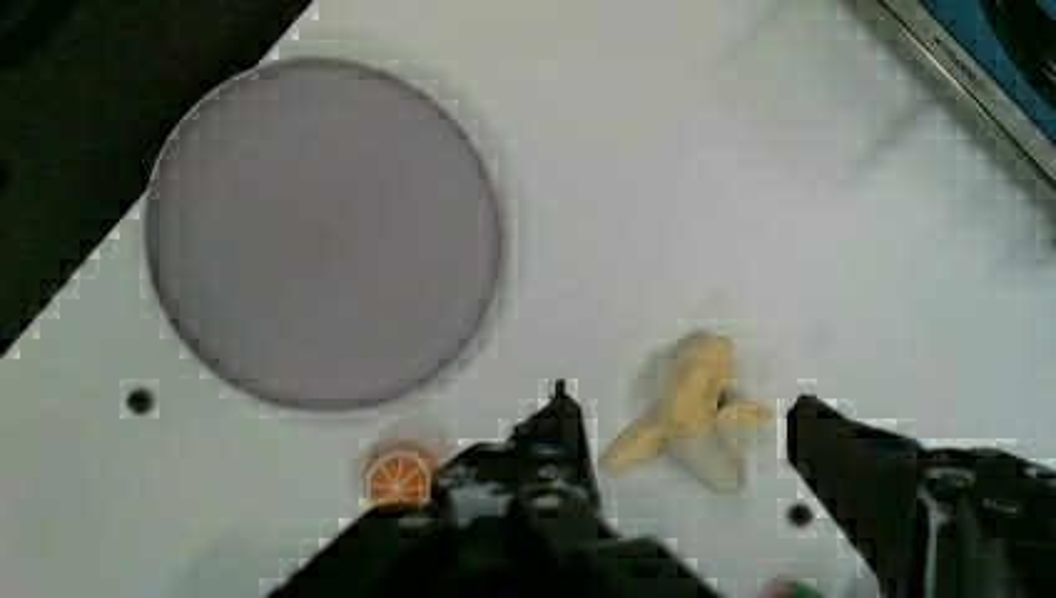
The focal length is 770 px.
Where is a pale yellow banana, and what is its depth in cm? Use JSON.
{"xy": [683, 412], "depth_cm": 55.8}
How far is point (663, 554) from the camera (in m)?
0.09
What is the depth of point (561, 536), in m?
0.10
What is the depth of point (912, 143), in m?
0.58
